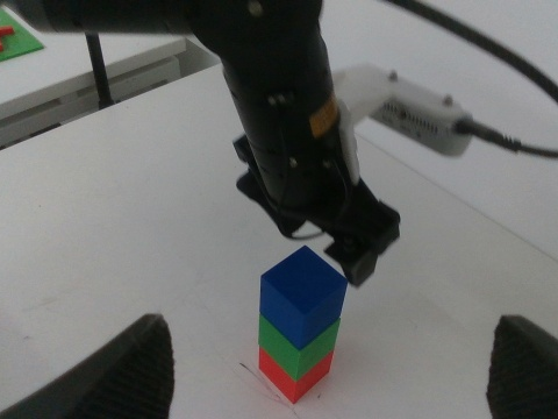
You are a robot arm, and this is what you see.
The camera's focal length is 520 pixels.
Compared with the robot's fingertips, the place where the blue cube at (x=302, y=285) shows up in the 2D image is higher.
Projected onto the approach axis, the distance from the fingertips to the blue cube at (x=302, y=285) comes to 9.8 inches.
